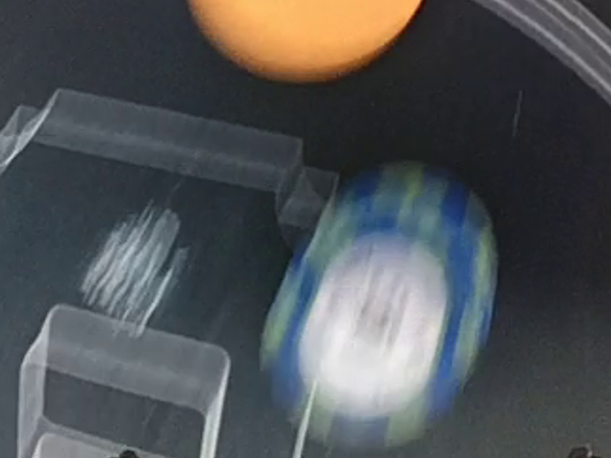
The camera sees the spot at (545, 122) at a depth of 13.5 centimetres.
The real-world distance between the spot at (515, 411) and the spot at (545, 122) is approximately 6.8 centimetres.
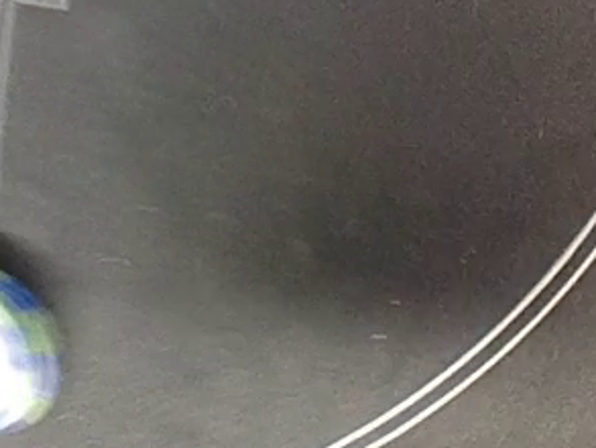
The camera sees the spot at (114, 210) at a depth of 13.9 centimetres.
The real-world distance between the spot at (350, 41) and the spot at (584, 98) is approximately 5.0 centimetres.
